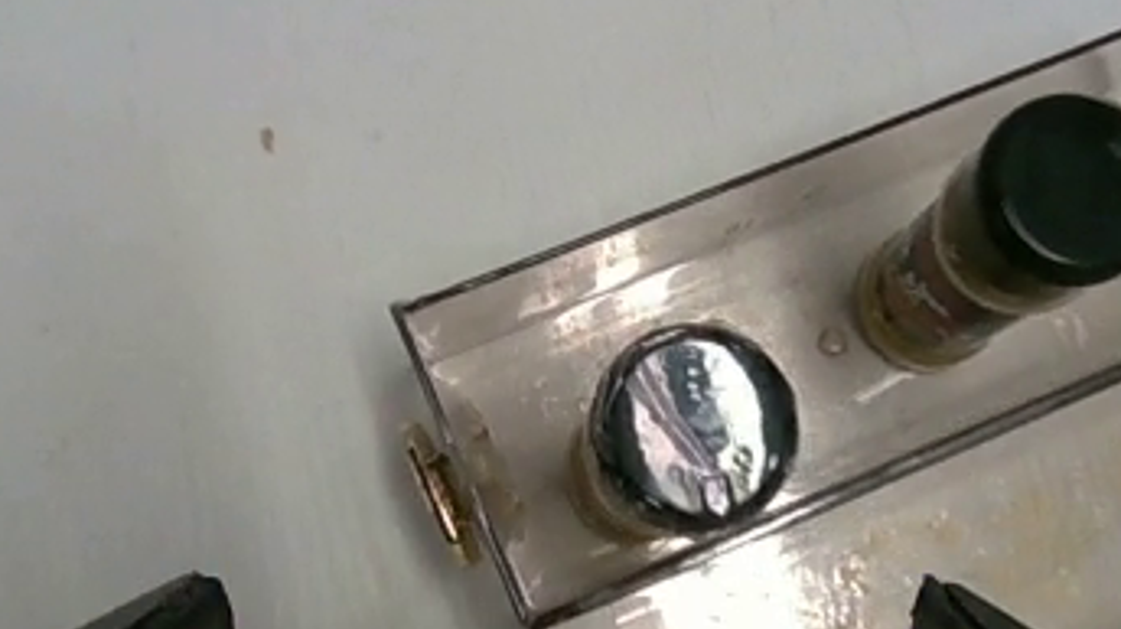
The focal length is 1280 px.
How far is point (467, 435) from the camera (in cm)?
34.0
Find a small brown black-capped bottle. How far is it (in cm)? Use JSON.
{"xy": [1054, 206], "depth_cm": 26.0}
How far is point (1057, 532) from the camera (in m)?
0.363
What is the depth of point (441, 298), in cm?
33.8
